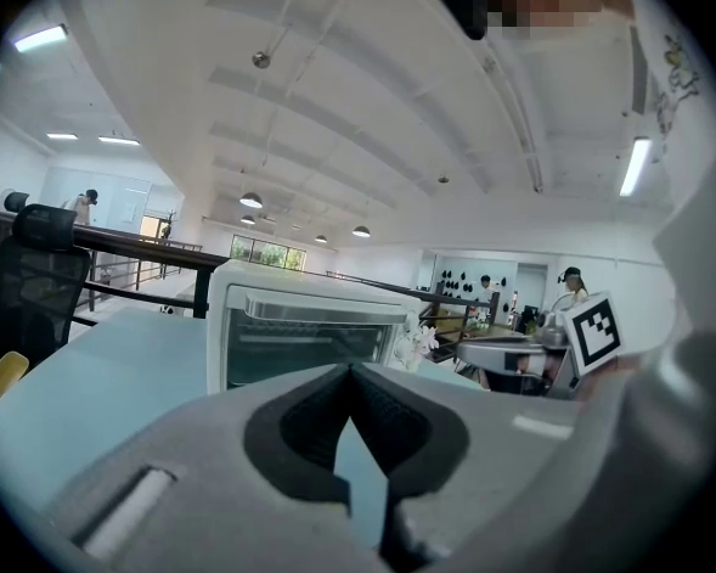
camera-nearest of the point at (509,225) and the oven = oven
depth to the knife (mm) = not in view
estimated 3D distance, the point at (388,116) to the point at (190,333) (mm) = 3580
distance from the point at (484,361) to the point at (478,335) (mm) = 1878
